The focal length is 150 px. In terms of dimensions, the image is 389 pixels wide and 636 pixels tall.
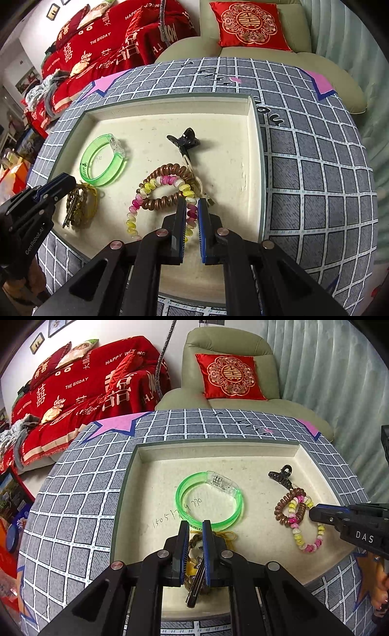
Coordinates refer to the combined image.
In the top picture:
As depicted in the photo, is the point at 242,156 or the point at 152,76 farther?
the point at 152,76

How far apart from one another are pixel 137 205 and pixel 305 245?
170 millimetres

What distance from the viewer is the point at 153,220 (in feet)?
0.45

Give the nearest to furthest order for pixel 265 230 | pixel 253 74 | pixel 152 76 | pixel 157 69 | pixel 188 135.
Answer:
pixel 265 230 → pixel 188 135 → pixel 253 74 → pixel 152 76 → pixel 157 69

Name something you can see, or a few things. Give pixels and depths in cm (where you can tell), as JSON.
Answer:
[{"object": "brown spiral hair tie", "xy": [168, 187]}, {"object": "red cushion", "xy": [250, 24]}, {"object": "cream tray", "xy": [255, 136], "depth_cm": 13.7}, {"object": "dark metal hair clip", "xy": [70, 209], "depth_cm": 14.2}, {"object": "green translucent bangle", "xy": [103, 160]}, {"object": "grey grid cloth", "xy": [316, 170], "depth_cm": 13.2}]

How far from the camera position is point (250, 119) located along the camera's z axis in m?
0.17

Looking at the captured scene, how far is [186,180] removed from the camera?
0.13 m

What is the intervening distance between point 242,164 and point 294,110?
13.4 centimetres

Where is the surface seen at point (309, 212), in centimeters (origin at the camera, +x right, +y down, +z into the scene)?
(12.4, 4.9, 11.3)

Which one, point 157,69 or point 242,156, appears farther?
point 157,69

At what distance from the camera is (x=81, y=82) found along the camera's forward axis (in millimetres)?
803

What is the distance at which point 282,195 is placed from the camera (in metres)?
0.13

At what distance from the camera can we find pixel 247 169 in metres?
0.15

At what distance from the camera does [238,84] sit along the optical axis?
219 millimetres

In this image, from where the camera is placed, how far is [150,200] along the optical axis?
0.14 m

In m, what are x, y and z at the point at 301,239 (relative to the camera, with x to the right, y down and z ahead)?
(0.109, 0.072, 0.104)

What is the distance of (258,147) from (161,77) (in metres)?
0.26

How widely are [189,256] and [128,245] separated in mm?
69
